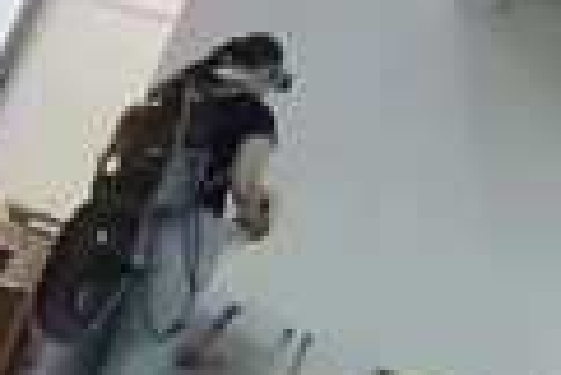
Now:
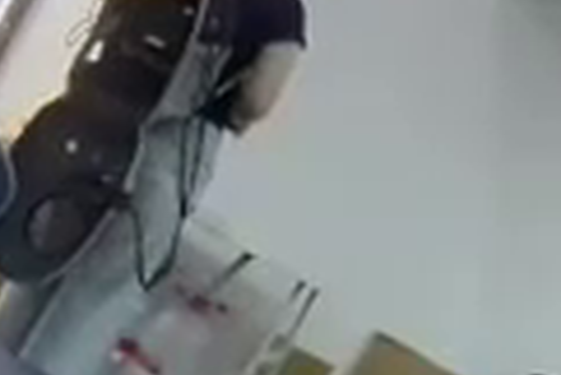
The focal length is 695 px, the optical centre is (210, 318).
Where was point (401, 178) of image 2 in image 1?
[384, 212]
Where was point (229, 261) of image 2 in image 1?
[217, 315]
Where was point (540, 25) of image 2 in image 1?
[502, 42]
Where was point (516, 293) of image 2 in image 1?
[519, 318]
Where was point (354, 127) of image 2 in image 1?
[331, 167]
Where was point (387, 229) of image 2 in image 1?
[376, 265]
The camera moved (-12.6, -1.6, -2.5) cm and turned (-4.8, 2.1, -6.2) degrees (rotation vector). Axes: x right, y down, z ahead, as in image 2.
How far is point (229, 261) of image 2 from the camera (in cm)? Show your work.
In image 1: (217, 315)
Lens distortion: small
With the camera's turn undone = (217, 315) rotated by (4.8, -2.1, 6.2) degrees = (195, 256)
Parallax in x = 195 − 229 = -34 px
Pixels from centre = 195 − 210 = -15 px
Depth = (focal length × move right − pixels from centre × move ahead) / parallax = (695 × (-12.6) − (-15) × (-2.5)) / (-34) = (-8757 − 37.5) / (-34) = -8794.5 / (-34) = 258.7 cm
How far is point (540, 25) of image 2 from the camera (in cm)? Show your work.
In image 1: (502, 42)
Lens distortion: too large to triangulate
Depth by eye ≈ 273.9 cm
